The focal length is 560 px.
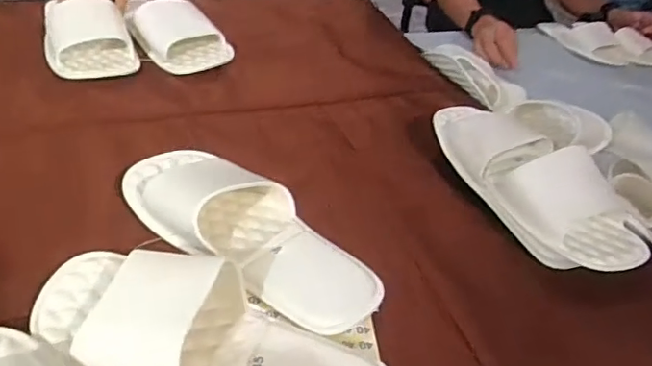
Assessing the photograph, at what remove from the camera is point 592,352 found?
447 millimetres

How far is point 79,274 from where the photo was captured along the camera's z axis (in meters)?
0.43

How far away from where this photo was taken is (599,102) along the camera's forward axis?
133.6 centimetres

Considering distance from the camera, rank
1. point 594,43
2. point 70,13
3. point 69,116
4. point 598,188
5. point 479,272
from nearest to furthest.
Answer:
point 479,272, point 598,188, point 69,116, point 70,13, point 594,43

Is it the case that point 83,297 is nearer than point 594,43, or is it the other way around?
point 83,297

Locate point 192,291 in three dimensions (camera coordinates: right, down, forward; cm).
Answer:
(-9.0, 7.3, 37.8)

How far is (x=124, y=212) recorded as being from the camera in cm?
51.8

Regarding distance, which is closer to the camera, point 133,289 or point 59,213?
point 133,289

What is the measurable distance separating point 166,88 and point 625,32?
1.20 m

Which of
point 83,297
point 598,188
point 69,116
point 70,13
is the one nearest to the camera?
point 83,297

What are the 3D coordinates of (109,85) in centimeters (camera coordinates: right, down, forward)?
(-26.9, -12.2, 69.1)

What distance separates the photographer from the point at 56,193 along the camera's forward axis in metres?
0.54

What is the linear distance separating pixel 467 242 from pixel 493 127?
174 mm

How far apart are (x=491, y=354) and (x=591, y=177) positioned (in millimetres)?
229

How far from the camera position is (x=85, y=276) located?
425 millimetres

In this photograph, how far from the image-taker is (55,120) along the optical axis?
2.035 ft

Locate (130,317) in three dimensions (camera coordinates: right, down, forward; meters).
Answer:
(-0.129, 0.089, 0.369)

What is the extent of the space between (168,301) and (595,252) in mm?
379

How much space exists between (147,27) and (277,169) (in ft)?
0.95

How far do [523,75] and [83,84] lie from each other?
4.155 ft

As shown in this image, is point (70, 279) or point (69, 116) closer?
point (70, 279)

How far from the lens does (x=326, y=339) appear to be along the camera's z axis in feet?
1.36

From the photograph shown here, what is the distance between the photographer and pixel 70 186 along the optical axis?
1.794ft
